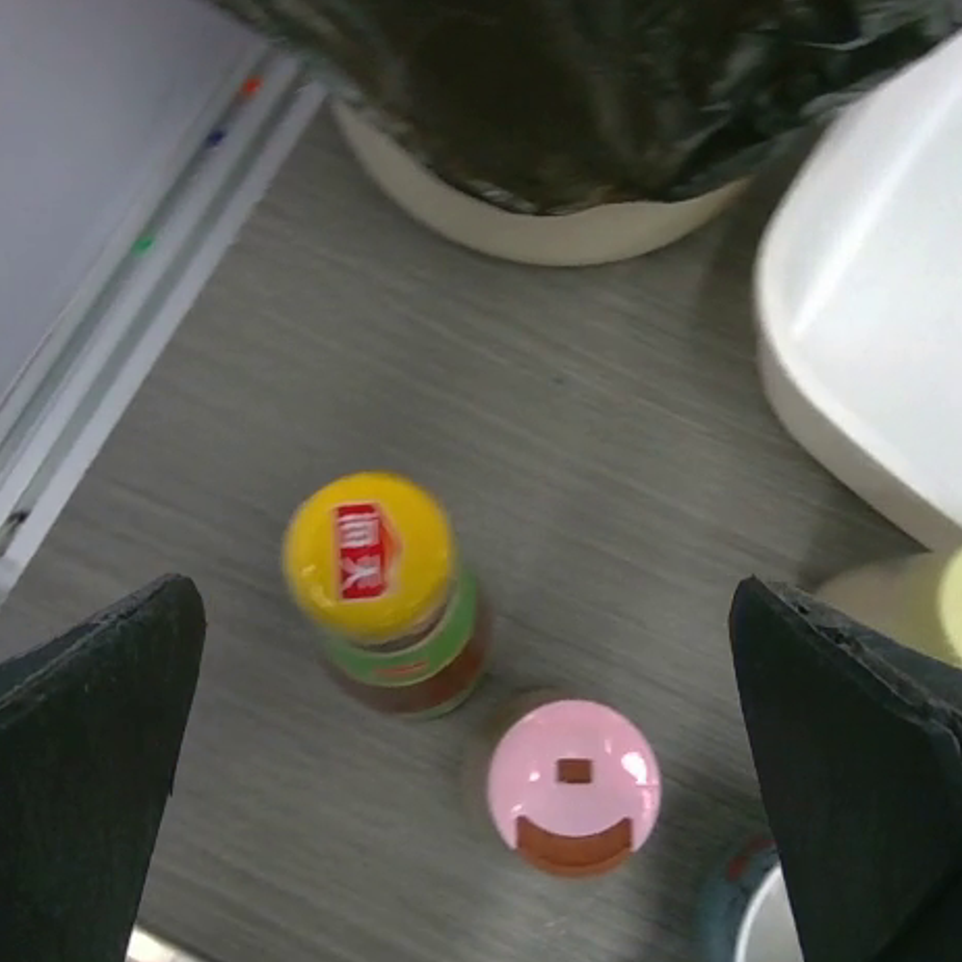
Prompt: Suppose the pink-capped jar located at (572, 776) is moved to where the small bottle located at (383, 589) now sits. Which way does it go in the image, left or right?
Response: left

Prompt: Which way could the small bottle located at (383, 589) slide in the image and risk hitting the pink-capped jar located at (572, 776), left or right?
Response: right

